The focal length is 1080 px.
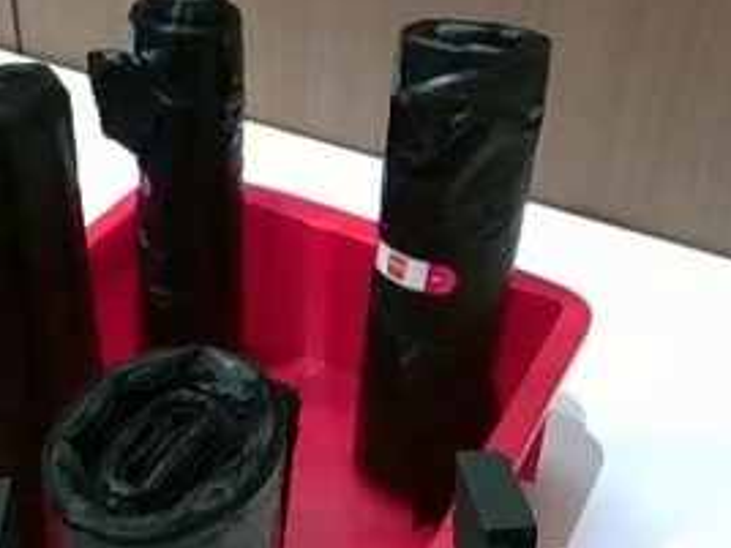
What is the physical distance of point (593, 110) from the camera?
0.524 meters

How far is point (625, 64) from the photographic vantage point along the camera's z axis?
50.4 centimetres

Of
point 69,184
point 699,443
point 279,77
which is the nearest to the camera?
point 69,184

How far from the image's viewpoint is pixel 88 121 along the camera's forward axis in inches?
23.41

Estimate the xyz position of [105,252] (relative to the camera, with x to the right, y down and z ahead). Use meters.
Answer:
(-0.098, -0.008, 0.396)

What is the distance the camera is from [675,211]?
538 mm

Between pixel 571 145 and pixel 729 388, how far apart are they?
142 millimetres

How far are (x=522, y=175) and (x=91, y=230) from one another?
0.531ft

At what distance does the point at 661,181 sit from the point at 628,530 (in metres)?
0.196

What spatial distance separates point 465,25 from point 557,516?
0.177 m

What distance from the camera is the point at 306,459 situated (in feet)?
1.319

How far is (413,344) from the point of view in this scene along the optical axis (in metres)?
0.356

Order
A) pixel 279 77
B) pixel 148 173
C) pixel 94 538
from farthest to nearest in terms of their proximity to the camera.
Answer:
1. pixel 279 77
2. pixel 148 173
3. pixel 94 538

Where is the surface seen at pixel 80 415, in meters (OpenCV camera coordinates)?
(-0.051, 0.025, 0.189)

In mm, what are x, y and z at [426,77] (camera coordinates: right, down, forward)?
(18, -58, 317)

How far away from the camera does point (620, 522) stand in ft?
1.312

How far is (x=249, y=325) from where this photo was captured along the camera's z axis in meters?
0.446

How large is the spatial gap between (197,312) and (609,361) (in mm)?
176

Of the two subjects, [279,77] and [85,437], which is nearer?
[85,437]

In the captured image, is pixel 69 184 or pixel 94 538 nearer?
pixel 94 538

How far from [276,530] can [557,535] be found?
0.218 metres

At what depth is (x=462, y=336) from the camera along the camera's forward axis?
14.08 inches
